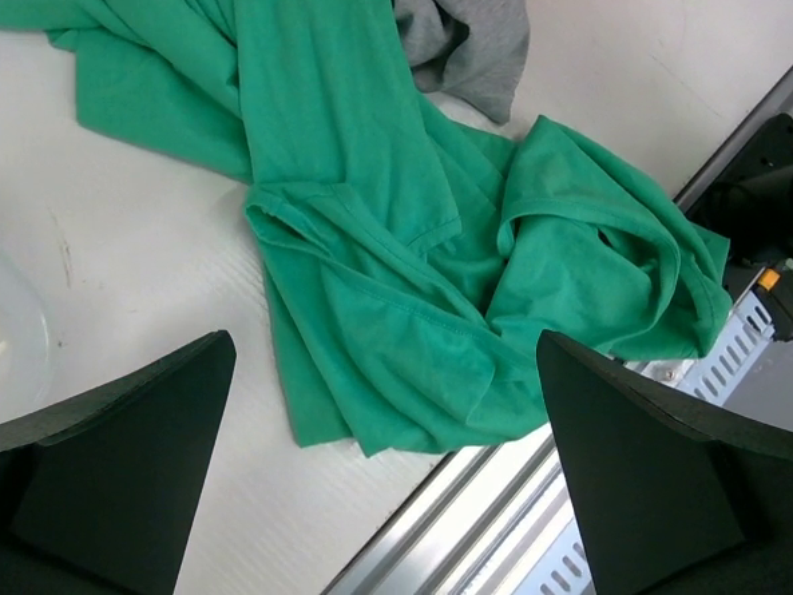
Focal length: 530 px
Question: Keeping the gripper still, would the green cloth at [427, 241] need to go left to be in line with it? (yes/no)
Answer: yes

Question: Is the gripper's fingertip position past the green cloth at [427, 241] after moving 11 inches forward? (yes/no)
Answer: yes

